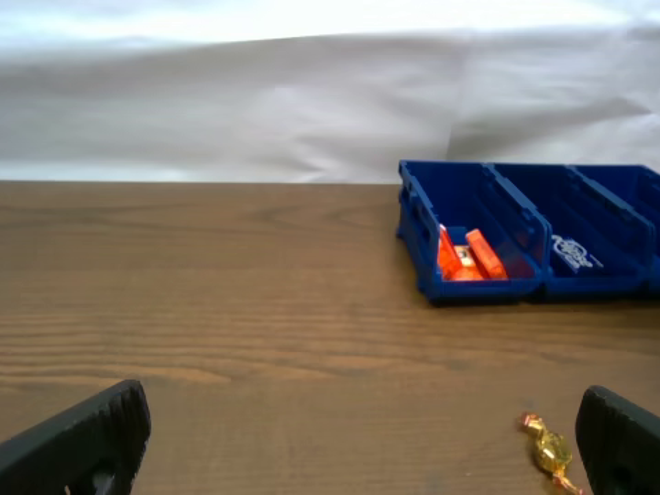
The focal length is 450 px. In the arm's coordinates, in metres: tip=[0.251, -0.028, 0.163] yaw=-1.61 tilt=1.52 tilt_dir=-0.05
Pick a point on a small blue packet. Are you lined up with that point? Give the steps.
Small blue packet: pixel (572, 252)
Going straight down, the gripper lands: below the picture
Offset right in the picture ≈ 0.209 m
Offset up in the picture ≈ 0.331 m
Picture right, in the arm's axes = (cos(yaw), sin(yaw)) = (cos(-1.61), sin(-1.61)) = (-0.039, -0.999)
Picture up, in the arm's axes = (-sin(yaw), cos(yaw)) = (0.999, -0.039)
Move = offset right * picture right + offset up * picture up = 0.209 * (-0.039, -0.999) + 0.331 * (0.999, -0.039) = (0.323, -0.222) m
Goal = tip + move = (0.251, -0.028) + (0.323, -0.222) = (0.574, -0.250) m
Distance to move = sqrt(0.323^2 + (-0.222)^2) = 0.392 m
Lined up (within 0.02 m)? 0.392 >= 0.02, so no
